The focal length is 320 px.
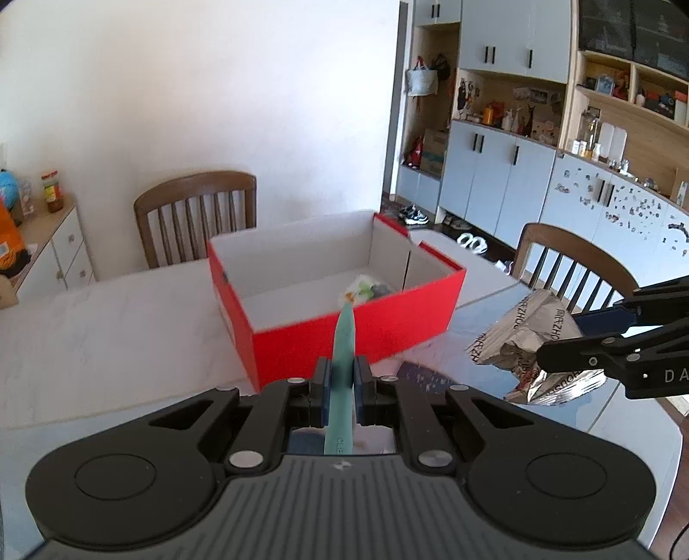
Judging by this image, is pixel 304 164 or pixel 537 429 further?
pixel 304 164

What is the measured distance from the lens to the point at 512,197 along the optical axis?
2.022 m

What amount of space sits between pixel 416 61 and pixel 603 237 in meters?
2.285

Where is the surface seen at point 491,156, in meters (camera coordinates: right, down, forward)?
(1.132, -0.972, 2.078)

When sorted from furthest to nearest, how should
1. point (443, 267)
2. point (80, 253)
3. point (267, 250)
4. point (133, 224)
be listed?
point (133, 224)
point (80, 253)
point (267, 250)
point (443, 267)

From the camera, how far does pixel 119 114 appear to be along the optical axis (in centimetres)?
76.7

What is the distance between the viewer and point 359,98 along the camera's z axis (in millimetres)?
1147

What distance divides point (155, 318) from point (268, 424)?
438 mm

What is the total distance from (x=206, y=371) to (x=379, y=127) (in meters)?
1.244

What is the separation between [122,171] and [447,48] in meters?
3.013

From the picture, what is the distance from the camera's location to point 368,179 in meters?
1.389

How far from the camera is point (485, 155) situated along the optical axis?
2.126 m

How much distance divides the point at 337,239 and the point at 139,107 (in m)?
0.883

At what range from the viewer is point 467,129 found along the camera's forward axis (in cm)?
220.2

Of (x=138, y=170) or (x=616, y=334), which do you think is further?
(x=138, y=170)

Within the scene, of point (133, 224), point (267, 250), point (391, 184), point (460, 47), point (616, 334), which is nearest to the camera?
point (616, 334)

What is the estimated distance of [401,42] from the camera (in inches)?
94.14

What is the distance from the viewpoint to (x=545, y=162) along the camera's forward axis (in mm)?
1691

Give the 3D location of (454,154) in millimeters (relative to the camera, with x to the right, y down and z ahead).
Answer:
(946, -1097, 2397)

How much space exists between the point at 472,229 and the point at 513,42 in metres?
1.617

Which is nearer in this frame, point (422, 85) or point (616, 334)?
point (616, 334)

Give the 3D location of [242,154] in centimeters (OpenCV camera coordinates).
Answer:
(-35.7, -48.2, 106.9)

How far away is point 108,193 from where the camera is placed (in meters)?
0.885
